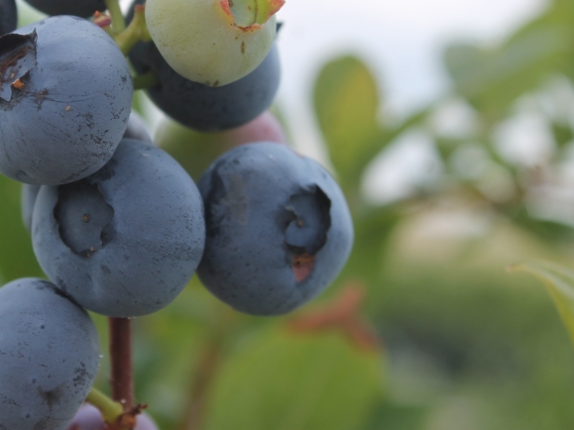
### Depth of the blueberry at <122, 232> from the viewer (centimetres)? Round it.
~10 cm

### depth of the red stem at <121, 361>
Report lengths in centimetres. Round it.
~10 cm

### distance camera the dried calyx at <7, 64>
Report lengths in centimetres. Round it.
~9 cm

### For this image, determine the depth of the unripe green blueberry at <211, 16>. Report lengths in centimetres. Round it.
~9 cm

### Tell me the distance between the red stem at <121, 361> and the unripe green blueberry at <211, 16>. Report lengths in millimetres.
~36 mm

